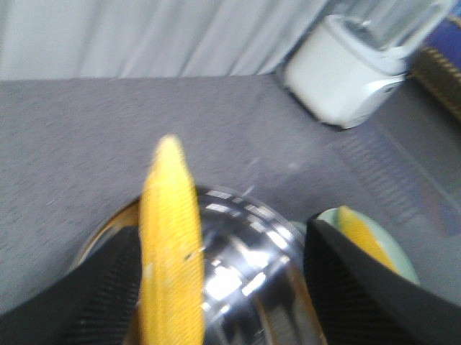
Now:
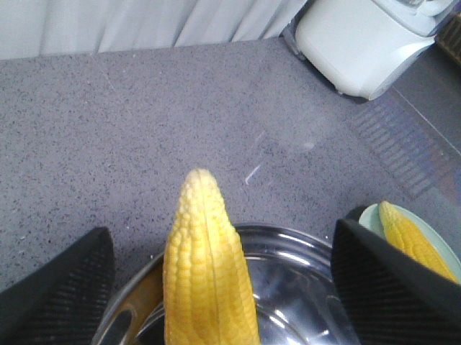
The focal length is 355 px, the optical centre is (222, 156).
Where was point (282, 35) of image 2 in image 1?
[272, 72]
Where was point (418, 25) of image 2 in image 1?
[386, 66]
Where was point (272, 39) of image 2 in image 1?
[264, 75]
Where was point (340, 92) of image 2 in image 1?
[319, 121]
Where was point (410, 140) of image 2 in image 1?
[385, 165]
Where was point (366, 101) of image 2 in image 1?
[343, 130]
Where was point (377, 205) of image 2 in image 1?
[337, 209]
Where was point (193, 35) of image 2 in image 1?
[196, 68]
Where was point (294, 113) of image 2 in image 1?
[277, 134]
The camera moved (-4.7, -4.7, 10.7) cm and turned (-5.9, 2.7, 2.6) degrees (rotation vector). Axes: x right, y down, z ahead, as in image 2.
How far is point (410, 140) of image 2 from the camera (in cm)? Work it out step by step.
Match in image 1: (385, 165)
Lens distortion: small
Without the rotation = (385, 165) rotated by (5.9, -2.7, -2.6) degrees = (365, 122)
Disparity in x = 365 − 410 = -45 px
Pixels from centre = 365 − 222 = 143 px
Depth = (focal length × move right − pixels from centre × move ahead) / disparity = (355 × (-4.7) − 143 × 10.7) / (-45) = (-1668.5 − 1530.1) / (-45) = -3198.6 / (-45) = 71.1 cm
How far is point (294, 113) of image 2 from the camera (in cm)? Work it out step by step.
Match in image 1: (277, 134)
Lens distortion: small
Without the rotation = (277, 134) rotated by (5.9, -2.7, -2.6) degrees = (259, 95)
Disparity in x = 259 − 294 = -35 px
Pixels from centre = 259 − 222 = 37 px
Depth = (focal length × move right − pixels from centre × move ahead) / disparity = (355 × (-4.7) − 37 × 10.7) / (-35) = (-1668.5 − 395.9) / (-35) = -2064.4 / (-35) = 59.0 cm
